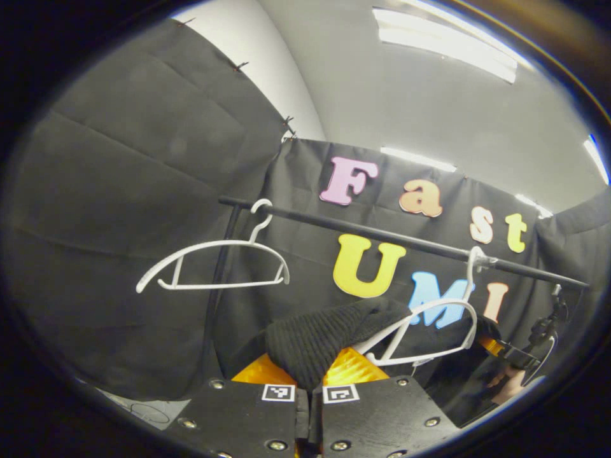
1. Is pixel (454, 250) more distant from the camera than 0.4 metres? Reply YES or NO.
NO.
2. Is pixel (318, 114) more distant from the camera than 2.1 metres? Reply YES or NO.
YES.
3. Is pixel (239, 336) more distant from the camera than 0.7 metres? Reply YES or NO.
YES.
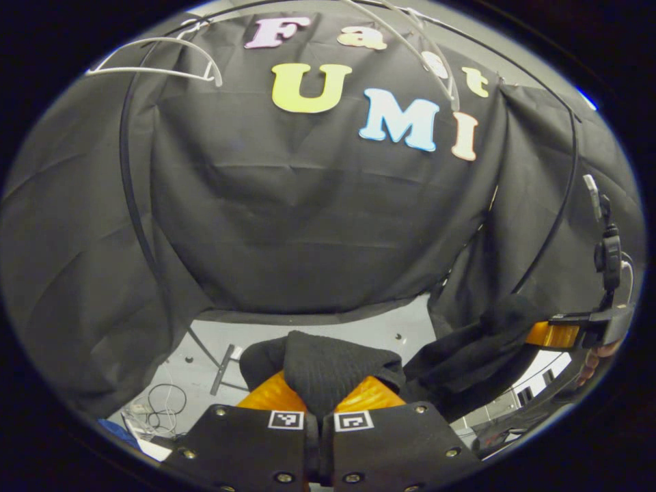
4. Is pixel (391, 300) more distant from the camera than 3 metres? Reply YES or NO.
NO.
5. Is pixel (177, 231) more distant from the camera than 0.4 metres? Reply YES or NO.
YES.
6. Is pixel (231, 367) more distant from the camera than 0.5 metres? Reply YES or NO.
YES.
